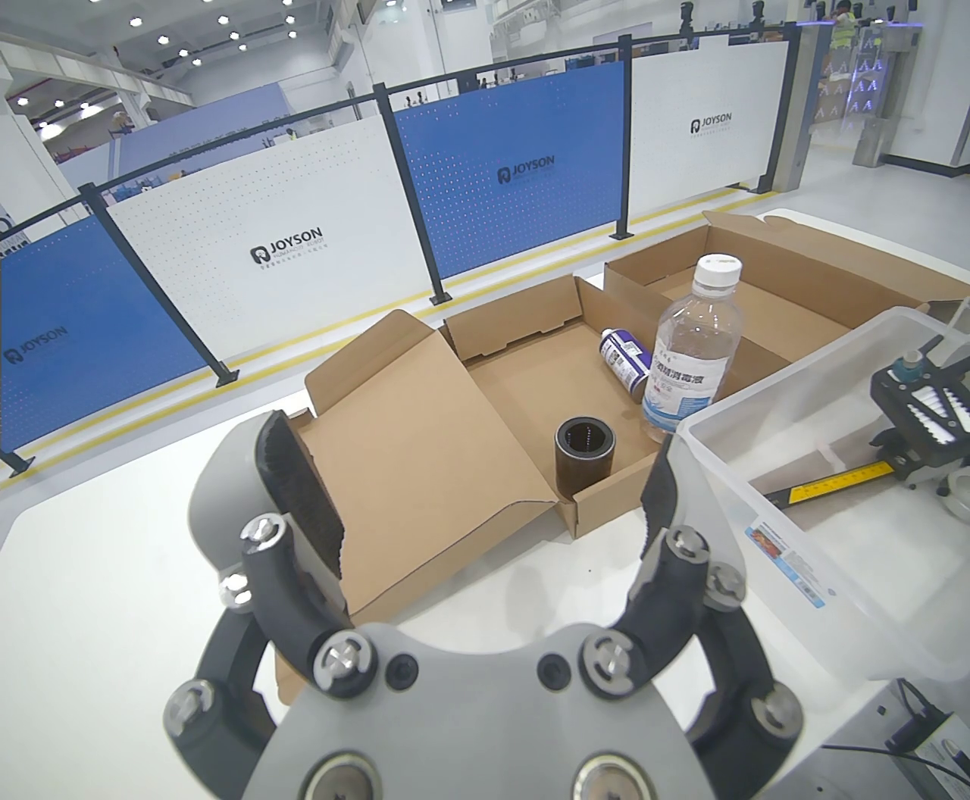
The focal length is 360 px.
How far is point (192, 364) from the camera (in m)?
2.22
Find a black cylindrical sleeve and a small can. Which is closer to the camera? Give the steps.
Black cylindrical sleeve: at (583, 453), depth ≈ 29.9 cm
Small can: at (622, 357), depth ≈ 42.1 cm
Compare the depths: 29.9 < 42.1
Closer to the camera: black cylindrical sleeve
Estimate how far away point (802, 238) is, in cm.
61.4
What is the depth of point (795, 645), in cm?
23.9
